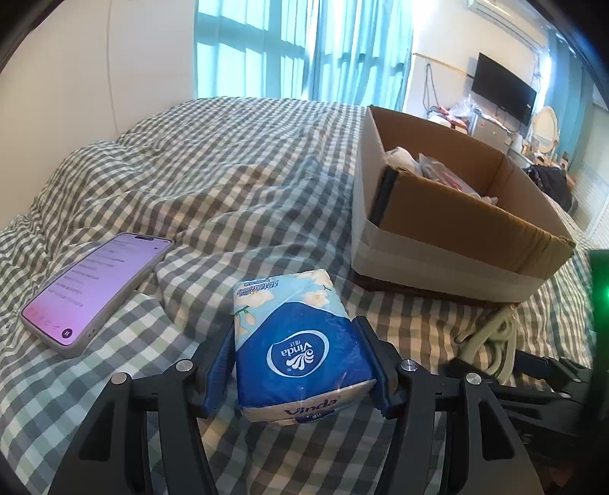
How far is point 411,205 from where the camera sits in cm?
12.1

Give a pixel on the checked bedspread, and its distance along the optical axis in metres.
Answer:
[228,171], 0.258 metres

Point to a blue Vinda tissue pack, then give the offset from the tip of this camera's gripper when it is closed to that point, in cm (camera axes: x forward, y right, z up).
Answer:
(301, 343), offset (-4.1, 0.2, 0.2)

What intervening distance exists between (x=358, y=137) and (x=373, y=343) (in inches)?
16.22

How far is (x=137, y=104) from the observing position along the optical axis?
0.40 meters

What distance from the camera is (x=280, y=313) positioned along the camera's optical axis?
10.2cm

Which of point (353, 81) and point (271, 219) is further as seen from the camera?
point (353, 81)

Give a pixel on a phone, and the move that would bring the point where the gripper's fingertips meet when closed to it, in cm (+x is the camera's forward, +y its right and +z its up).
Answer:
(95, 289), offset (-0.4, -14.9, 1.3)

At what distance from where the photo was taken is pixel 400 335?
15.7 cm

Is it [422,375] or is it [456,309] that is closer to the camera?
[422,375]

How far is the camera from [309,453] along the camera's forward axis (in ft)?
0.34

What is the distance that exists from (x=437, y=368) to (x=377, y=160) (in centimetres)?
15.1

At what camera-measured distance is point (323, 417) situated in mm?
81

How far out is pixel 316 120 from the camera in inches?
16.40

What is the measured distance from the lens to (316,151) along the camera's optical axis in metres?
0.31

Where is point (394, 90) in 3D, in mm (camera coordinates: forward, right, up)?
(1624, 931, 1611)

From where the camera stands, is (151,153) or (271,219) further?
(151,153)

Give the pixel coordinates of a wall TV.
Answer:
[502,93]

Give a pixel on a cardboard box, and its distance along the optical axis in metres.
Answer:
(449, 213), 0.116 metres

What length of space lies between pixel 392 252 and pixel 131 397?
163mm

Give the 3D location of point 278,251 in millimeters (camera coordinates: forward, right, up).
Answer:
(191, -14, 7)

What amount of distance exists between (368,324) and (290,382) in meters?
0.04
